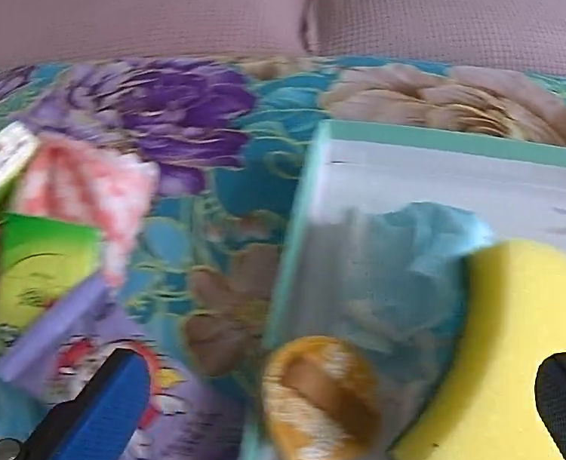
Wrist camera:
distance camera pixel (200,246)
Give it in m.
0.233 meters, roughly.
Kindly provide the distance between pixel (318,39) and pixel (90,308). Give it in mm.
Just about 348 millimeters.
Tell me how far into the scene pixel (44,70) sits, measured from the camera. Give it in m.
The depth is 0.358 meters.
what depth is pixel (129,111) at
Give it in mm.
Approximately 306 millimeters.
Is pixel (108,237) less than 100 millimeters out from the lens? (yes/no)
no
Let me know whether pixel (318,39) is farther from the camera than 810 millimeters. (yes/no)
no
